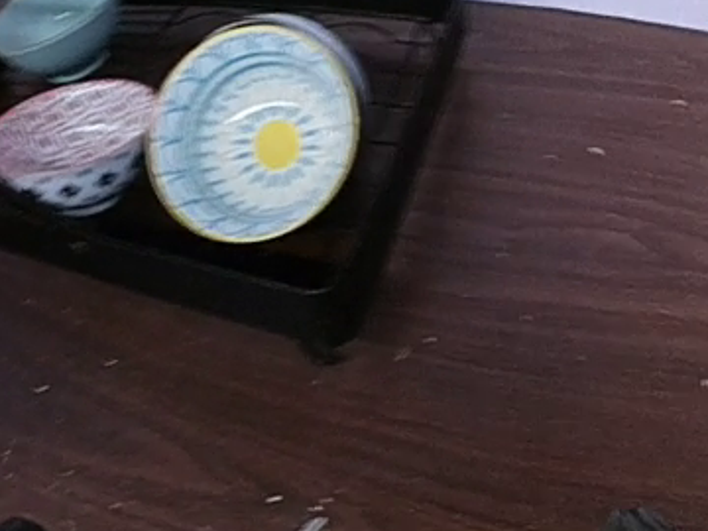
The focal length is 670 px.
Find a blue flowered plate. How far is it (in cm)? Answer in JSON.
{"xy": [252, 150], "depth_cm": 41.1}
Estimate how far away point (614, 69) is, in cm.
46.4
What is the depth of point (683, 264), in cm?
34.9
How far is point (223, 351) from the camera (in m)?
0.366
